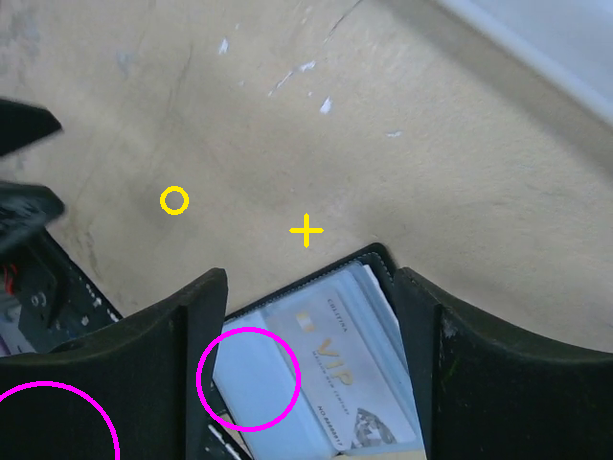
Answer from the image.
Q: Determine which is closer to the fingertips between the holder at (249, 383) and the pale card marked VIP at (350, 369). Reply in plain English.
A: Between the pale card marked VIP at (350, 369) and the holder at (249, 383), the end-of-arm tool is nearest to the pale card marked VIP.
